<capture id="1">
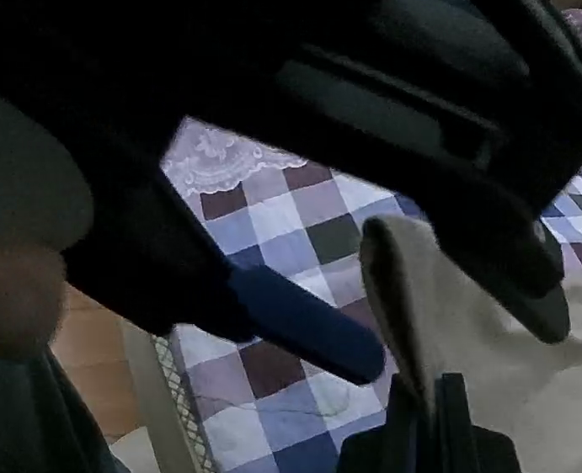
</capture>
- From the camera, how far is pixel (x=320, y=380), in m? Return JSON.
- {"estimate_m": 0.201}
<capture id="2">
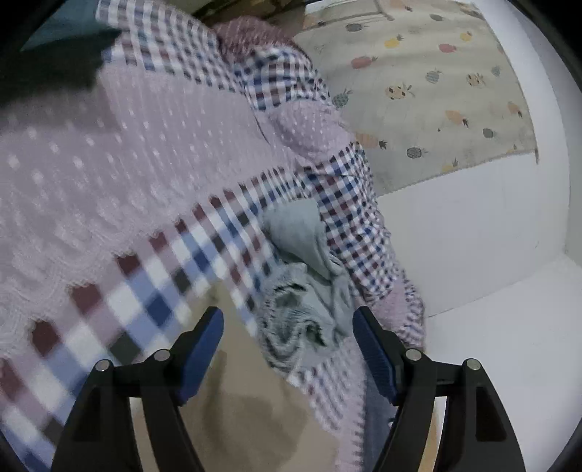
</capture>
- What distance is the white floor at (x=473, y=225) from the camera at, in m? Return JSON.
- {"estimate_m": 1.069}
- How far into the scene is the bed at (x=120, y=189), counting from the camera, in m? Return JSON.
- {"estimate_m": 0.153}
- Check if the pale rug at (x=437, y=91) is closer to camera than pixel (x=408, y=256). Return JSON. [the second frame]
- {"estimate": true}
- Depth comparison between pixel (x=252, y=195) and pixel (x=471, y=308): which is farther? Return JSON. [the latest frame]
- {"estimate": "pixel (x=471, y=308)"}
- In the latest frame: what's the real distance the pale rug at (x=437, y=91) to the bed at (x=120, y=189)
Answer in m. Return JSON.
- {"estimate_m": 1.407}
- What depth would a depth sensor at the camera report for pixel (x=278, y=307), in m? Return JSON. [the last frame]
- {"estimate_m": 0.330}
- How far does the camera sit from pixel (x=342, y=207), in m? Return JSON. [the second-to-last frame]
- {"estimate_m": 0.254}
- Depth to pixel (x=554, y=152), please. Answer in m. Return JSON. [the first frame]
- {"estimate_m": 0.072}
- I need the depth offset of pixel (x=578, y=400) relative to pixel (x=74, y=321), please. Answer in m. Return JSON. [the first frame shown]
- {"estimate_m": -0.536}
